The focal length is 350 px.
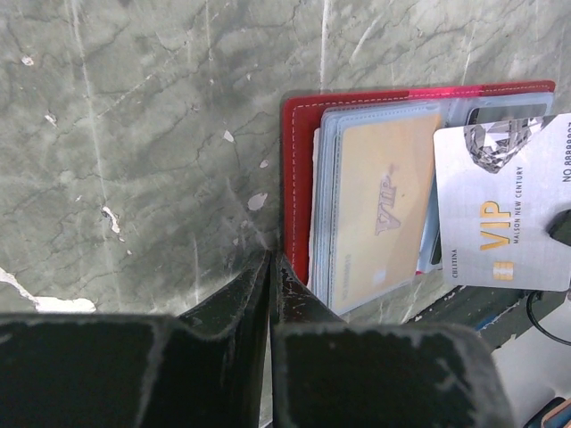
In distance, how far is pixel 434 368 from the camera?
0.103 feet

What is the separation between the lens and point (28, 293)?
4.54 inches

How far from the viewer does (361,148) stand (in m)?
0.134

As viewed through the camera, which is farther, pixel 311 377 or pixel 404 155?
pixel 404 155

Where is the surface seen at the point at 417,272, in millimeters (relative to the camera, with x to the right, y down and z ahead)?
(72, 30, 187)

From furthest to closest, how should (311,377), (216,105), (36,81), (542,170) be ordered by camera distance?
(542,170) > (216,105) > (36,81) > (311,377)

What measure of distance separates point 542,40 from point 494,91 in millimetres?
37

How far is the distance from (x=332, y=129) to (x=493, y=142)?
0.237 feet

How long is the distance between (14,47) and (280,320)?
0.095 metres

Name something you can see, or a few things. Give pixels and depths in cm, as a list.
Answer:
- silver VIP card (505, 214): 15.4 cm
- red folding card holder (298, 179): 13.3 cm
- gold plastic card (379, 205): 15.1 cm

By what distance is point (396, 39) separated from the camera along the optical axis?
0.135 m

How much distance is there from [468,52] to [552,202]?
7.4 centimetres

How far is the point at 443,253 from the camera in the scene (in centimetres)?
17.5

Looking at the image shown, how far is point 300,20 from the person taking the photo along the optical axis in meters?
0.116

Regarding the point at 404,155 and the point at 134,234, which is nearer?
the point at 134,234

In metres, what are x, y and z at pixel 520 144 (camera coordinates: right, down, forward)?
(0.096, -0.029, 0.140)

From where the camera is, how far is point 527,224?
0.152m

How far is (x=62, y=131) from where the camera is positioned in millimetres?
100
